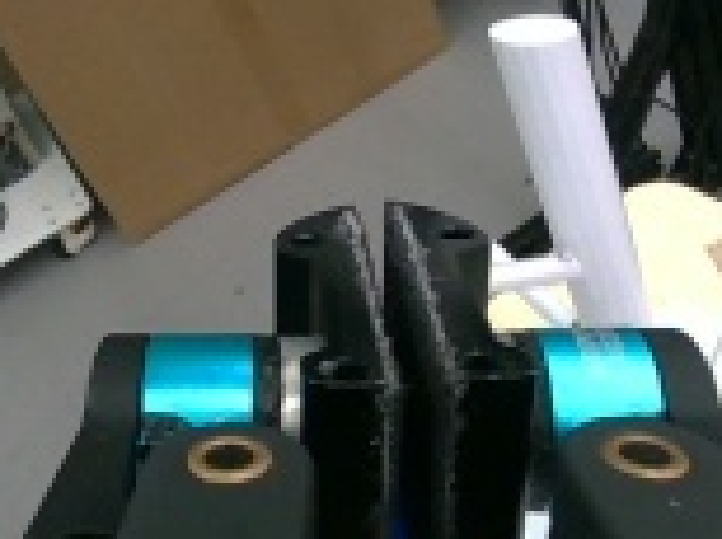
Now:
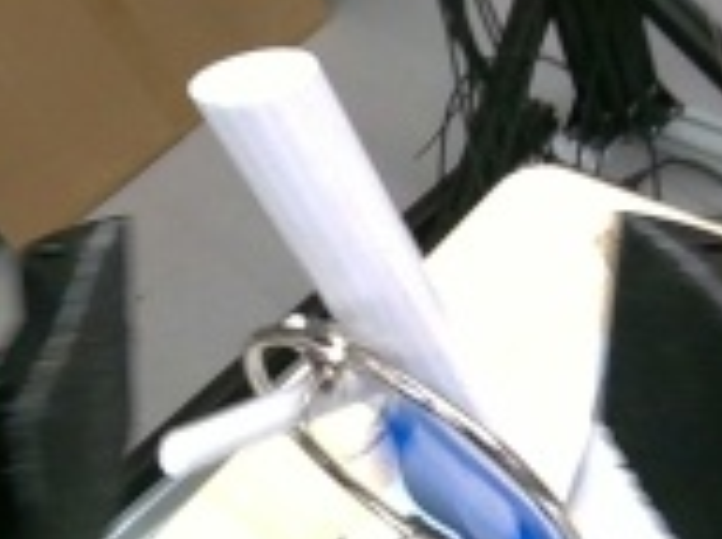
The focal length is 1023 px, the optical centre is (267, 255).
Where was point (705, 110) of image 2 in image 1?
out of view
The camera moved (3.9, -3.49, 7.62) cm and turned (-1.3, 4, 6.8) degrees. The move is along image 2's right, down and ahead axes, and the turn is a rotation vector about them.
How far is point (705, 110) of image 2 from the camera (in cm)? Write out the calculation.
In image 1: out of view, so can't triangulate
Depth by eye ≈ 135.7 cm
